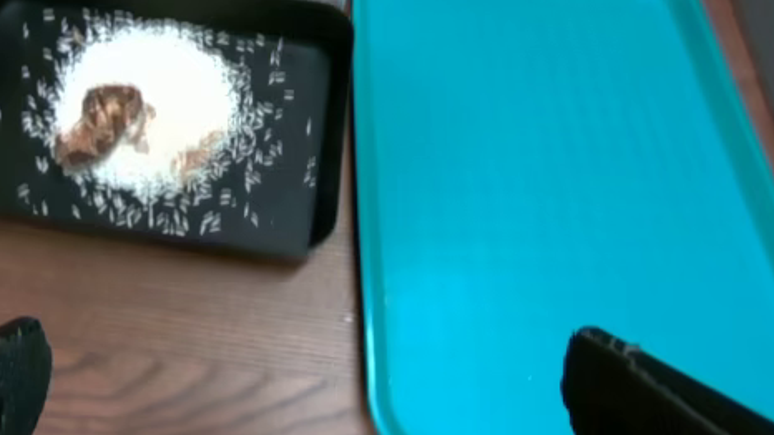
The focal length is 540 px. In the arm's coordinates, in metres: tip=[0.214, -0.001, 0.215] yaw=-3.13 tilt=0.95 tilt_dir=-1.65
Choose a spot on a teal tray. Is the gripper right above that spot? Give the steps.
Teal tray: at (570, 200)
Spot straight below the gripper: (256, 413)
Offset right in the picture ~ 0.211 m
Offset up in the picture ~ 0.137 m
Picture right, in the arm's axes = (cos(yaw), sin(yaw)) = (cos(-3.13), sin(-3.13)) = (-1.000, -0.012)
Picture up, in the arm's axes = (-sin(yaw), cos(yaw)) = (0.012, -1.000)
Move = offset right * picture right + offset up * picture up = 0.211 * (-1.000, -0.012) + 0.137 * (0.012, -1.000) = (-0.209, -0.140) m
Target = tip + move = (0.214, -0.001) + (-0.209, -0.140) = (0.005, -0.141) m
Length of the move = sqrt((-0.209)**2 + (-0.140)**2) = 0.252 m
Lined up (within 0.02 m)? 0.252 >= 0.02, so no
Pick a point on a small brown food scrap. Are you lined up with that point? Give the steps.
Small brown food scrap: at (113, 107)
Spot straight below the gripper: (256, 413)
Offset right in the picture ~ -0.098 m
Offset up in the picture ~ 0.171 m
Picture right, in the arm's axes = (cos(yaw), sin(yaw)) = (cos(-3.13), sin(-3.13)) = (-1.000, -0.012)
Picture up, in the arm's axes = (-sin(yaw), cos(yaw)) = (0.012, -1.000)
Move = offset right * picture right + offset up * picture up = -0.098 * (-1.000, -0.012) + 0.171 * (0.012, -1.000) = (0.100, -0.170) m
Target = tip + move = (0.214, -0.001) + (0.100, -0.170) = (0.314, -0.171) m
Length of the move = sqrt(0.100**2 + (-0.170)**2) = 0.197 m
Lined up (within 0.02 m)? 0.197 >= 0.02, so no
